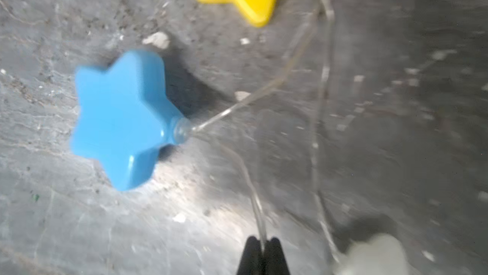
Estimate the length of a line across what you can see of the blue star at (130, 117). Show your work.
Physical span ≈ 5.2 cm
Edge pixels: (69, 142), (170, 101)
Span in the image = √((170 − 69)² + (142 − 101)²) = 109 px
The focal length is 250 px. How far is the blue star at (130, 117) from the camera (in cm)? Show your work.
Distance = focal length × physical span ÷ span in the image = 250 × 5.2 ÷ 109 = 11.9 cm
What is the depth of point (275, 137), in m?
0.141
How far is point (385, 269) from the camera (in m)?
0.153
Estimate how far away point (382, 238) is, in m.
0.151
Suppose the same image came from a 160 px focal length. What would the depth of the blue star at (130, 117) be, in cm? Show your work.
Distance = focal length × physical span ÷ span in the image = 160 × 5.2 ÷ 109 = 7.6 cm
